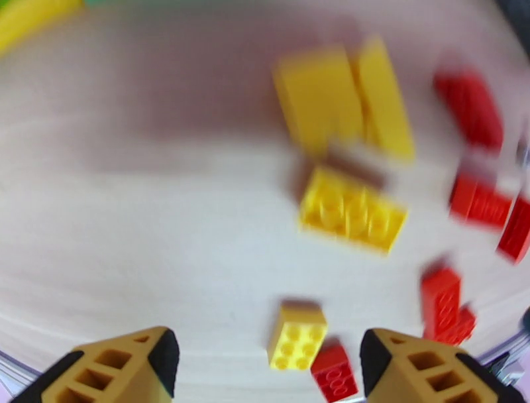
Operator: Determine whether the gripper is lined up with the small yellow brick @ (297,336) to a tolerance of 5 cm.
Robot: no
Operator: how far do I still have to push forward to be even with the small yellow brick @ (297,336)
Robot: 55 mm
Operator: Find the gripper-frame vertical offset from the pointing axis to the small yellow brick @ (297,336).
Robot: down by 72 mm
